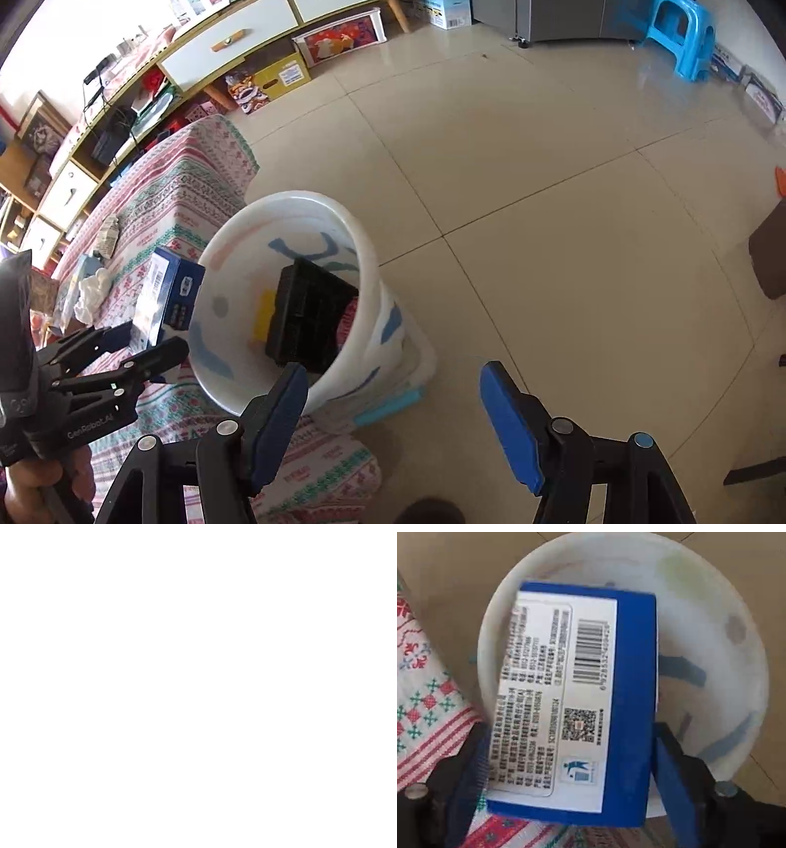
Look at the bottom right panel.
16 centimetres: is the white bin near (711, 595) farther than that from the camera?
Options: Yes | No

Yes

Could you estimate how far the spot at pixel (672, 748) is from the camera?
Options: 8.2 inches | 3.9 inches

3.9 inches

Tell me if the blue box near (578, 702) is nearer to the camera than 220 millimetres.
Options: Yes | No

Yes

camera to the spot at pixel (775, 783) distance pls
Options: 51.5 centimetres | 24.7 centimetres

51.5 centimetres

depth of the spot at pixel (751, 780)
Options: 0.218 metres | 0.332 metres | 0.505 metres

0.505 metres

